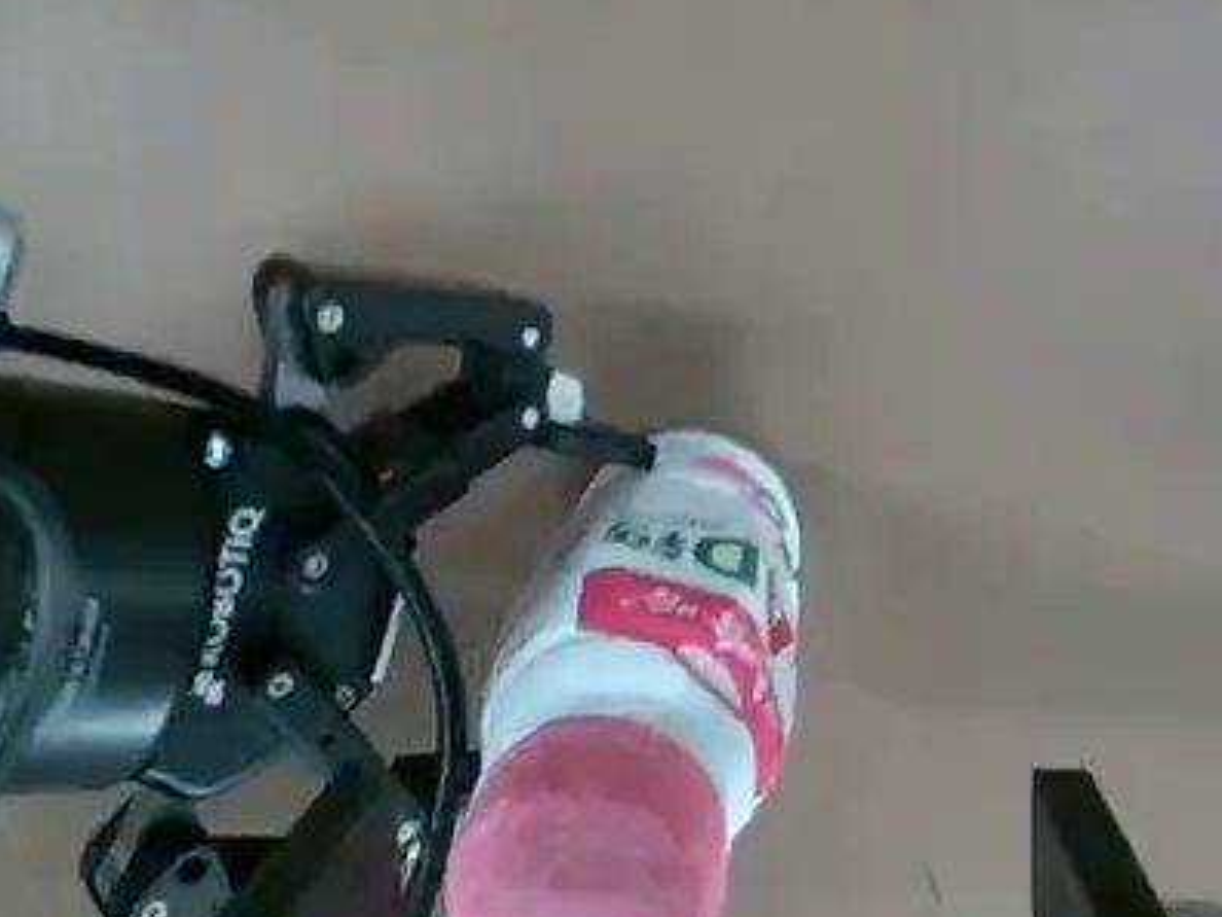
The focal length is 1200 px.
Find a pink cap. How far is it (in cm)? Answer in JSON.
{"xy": [590, 862], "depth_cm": 17.3}
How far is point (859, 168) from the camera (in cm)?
35.5
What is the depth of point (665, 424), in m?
0.36
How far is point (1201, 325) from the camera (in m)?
0.36
